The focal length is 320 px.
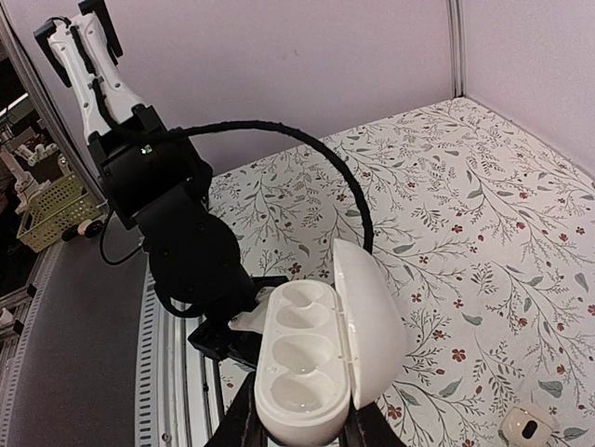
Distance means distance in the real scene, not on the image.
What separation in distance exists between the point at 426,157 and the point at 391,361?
57.3 centimetres

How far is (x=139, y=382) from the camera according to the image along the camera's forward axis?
0.369 m

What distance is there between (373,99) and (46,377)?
95.3 centimetres

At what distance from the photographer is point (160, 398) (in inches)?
13.62

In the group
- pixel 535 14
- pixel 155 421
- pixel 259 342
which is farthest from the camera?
pixel 535 14

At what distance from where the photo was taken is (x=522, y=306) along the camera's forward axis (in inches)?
12.37

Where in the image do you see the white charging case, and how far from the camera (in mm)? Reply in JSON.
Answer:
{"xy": [316, 358], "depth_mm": 82}

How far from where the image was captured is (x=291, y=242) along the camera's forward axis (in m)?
0.502

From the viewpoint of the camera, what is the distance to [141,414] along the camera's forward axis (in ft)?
1.083

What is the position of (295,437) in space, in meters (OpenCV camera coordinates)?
(-0.001, 0.050, 0.062)

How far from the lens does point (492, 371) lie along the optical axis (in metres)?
0.275

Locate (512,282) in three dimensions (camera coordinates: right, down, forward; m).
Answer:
(0.278, 0.079, 0.342)

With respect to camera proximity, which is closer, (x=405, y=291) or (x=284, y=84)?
(x=405, y=291)

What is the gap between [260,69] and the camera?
657 millimetres

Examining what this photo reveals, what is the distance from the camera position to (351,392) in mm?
70

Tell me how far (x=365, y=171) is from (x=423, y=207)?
5.78 inches

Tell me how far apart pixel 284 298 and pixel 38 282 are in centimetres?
84.8

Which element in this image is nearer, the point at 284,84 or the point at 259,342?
the point at 259,342
